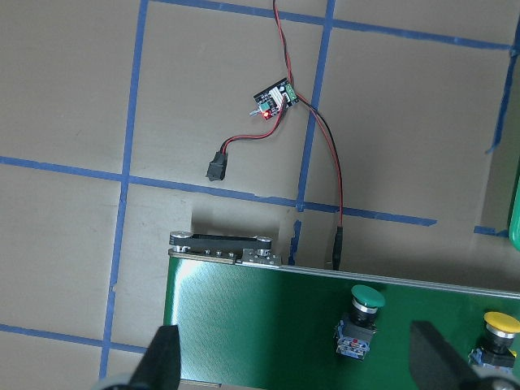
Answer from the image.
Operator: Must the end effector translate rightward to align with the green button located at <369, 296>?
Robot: Yep
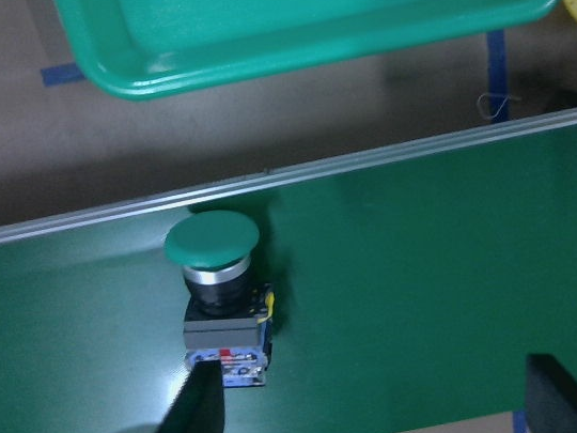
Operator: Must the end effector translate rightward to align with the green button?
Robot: Nope
